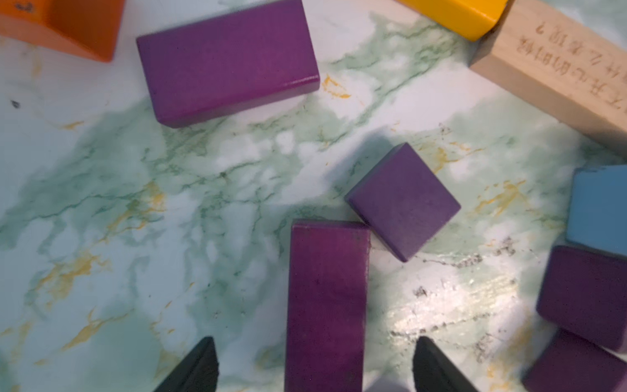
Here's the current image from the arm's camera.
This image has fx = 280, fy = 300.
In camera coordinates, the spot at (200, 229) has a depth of 11 centimeters.
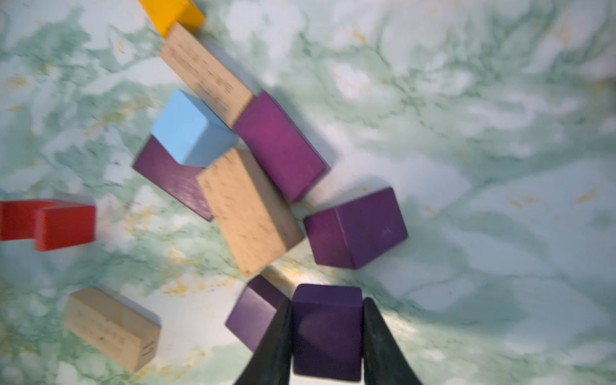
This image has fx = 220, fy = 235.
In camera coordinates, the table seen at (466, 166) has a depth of 12 centimeters.
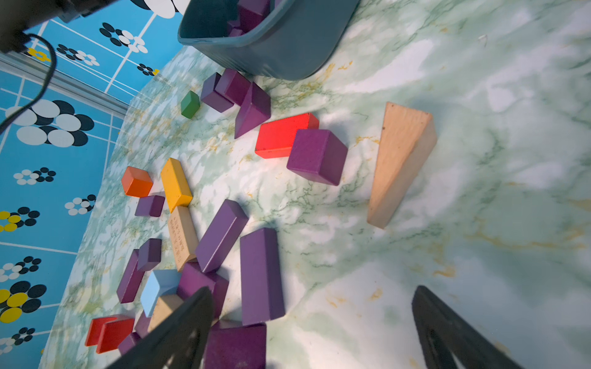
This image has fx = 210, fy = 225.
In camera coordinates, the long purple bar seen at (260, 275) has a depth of 15 centimeters.
